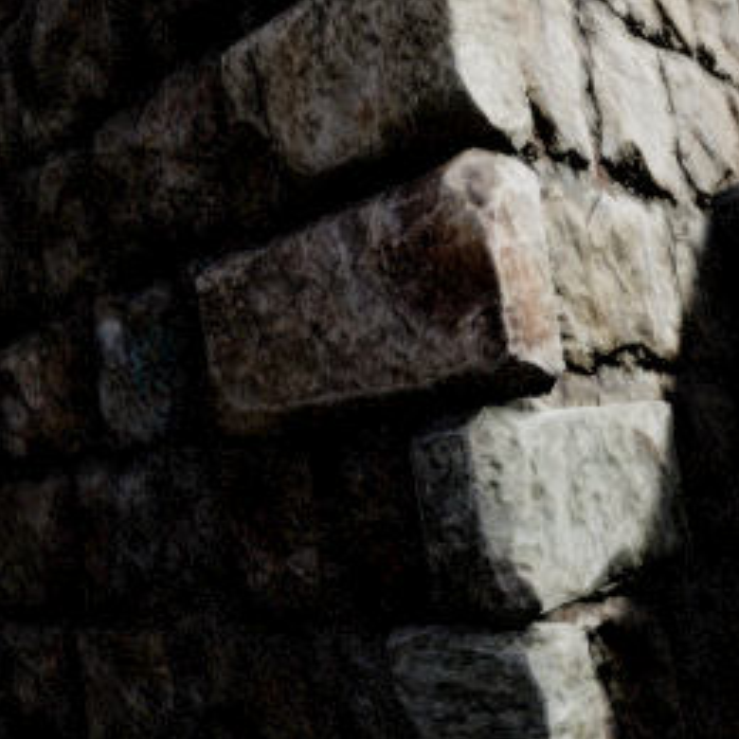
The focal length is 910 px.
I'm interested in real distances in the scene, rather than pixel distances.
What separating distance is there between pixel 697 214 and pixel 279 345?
117 centimetres

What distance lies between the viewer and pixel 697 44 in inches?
98.8

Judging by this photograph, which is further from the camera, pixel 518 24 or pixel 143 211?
pixel 143 211

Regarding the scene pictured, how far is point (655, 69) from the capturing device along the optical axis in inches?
89.0

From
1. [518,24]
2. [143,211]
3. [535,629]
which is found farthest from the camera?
[143,211]

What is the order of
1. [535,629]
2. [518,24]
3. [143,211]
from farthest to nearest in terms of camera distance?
[143,211]
[518,24]
[535,629]

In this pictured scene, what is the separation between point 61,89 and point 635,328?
1578mm

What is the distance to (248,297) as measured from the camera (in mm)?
1836

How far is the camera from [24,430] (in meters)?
2.59

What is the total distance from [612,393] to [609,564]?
0.35 metres

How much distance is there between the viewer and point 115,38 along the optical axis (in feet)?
7.33

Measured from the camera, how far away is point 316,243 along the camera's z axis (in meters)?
1.71

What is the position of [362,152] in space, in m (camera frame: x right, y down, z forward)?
(-0.01, -0.38, 1.63)

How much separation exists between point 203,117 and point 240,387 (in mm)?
617

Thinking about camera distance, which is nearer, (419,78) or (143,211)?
(419,78)

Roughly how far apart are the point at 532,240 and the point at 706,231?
0.96 meters

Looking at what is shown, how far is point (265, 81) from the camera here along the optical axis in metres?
1.79

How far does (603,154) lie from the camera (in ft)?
6.48

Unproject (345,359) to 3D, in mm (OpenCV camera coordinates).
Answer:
(-45, -15, 1671)

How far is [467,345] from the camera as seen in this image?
1500mm

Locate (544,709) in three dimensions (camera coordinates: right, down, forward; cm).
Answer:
(28, 55, 144)

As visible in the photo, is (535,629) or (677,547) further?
(677,547)

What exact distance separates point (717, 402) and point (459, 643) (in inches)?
40.6
